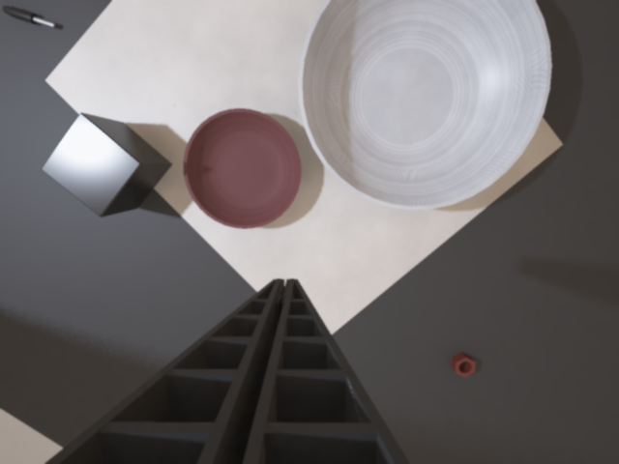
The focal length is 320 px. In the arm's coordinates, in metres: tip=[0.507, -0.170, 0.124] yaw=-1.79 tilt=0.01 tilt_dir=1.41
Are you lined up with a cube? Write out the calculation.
Cube: at (105, 164)
Where the gripper would land: (302, 221)
Error right in the picture ≈ -0.145 m
Error up in the picture ≈ 0.052 m
Picture right, in the arm's axes = (cos(yaw), sin(yaw)) = (cos(-1.79), sin(-1.79)) = (-0.217, -0.976)
Picture up, in the arm's axes = (-sin(yaw), cos(yaw)) = (0.976, -0.217)
Move = error right × picture right + error up × picture up = -0.145 × (-0.217, -0.976) + 0.052 × (0.976, -0.217) = (0.082, 0.130) m
Target = tip + move = (0.507, -0.170) + (0.082, 0.130) = (0.589, -0.040) m
Distance to move = √(0.082² + 0.130²) = 0.154 m
Lined up (within 0.02 m)? 0.154 ≥ 0.02, so no
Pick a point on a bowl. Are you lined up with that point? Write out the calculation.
Bowl: at (242, 168)
Where the gripper would land: (302, 221)
Error right in the picture ≈ -0.053 m
Error up in the picture ≈ 0.049 m
Picture right, in the arm's axes = (cos(yaw), sin(yaw)) = (cos(-1.79), sin(-1.79)) = (-0.217, -0.976)
Picture up, in the arm's axes = (-sin(yaw), cos(yaw)) = (0.976, -0.217)
Move = error right × picture right + error up × picture up = -0.053 × (-0.217, -0.976) + 0.049 × (0.976, -0.217) = (0.059, 0.041) m
Target = tip + move = (0.507, -0.170) + (0.059, 0.041) = (0.566, -0.129) m
Distance to move = √(0.059² + 0.041²) = 0.072 m
Lined up (within 0.02 m)? 0.072 ≥ 0.02, so no
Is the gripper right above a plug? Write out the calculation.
Plug: at (26, 16)
Where the gripper would land: (302, 221)
Error right in the picture ≈ -0.227 m
Error up in the picture ≈ 0.171 m
Picture right, in the arm's axes = (cos(yaw), sin(yaw)) = (cos(-1.79), sin(-1.79)) = (-0.217, -0.976)
Picture up, in the arm's axes = (-sin(yaw), cos(yaw)) = (0.976, -0.217)
Move = error right × picture right + error up × picture up = -0.227 × (-0.217, -0.976) + 0.171 × (0.976, -0.217) = (0.216, 0.184) m
Target = tip + move = (0.507, -0.170) + (0.216, 0.184) = (0.723, 0.014) m
Distance to move = √(0.216² + 0.184²) = 0.284 m
Lined up (within 0.02 m)? 0.284 ≥ 0.02, so no
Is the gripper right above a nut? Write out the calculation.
Nut: at (466, 367)
Where the gripper would land: (302, 221)
Error right in the picture ≈ 0.168 m
Error up in the picture ≈ -0.148 m
Picture right, in the arm's axes = (cos(yaw), sin(yaw)) = (cos(-1.79), sin(-1.79)) = (-0.217, -0.976)
Picture up, in the arm's axes = (-sin(yaw), cos(yaw)) = (0.976, -0.217)
Move = error right × picture right + error up × picture up = 0.168 × (-0.217, -0.976) + (-0.148) × (0.976, -0.217) = (-0.181, -0.132) m
Target = tip + move = (0.507, -0.170) + (-0.181, -0.132) = (0.326, -0.302) m
Distance to move = √((-0.181)² + (-0.132)²) = 0.224 m
Lined up (within 0.02 m)? 0.224 ≥ 0.02, so no
